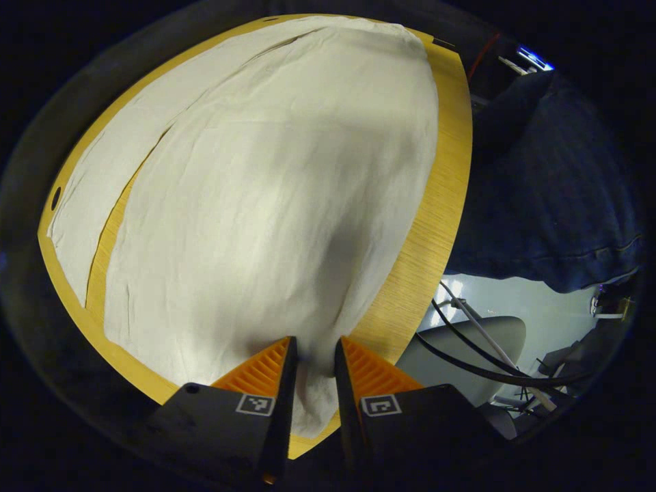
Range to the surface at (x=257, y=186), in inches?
The surface at (x=257, y=186) sits about 6.0 in away.
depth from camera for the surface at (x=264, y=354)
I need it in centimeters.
Maybe 11.2 cm.
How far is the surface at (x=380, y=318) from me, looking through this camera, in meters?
Close to 0.139 m.
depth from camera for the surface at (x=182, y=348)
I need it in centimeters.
Approximately 13.3 cm.
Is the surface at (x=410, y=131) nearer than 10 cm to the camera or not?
no
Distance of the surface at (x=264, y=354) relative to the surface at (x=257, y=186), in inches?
~5.2 in
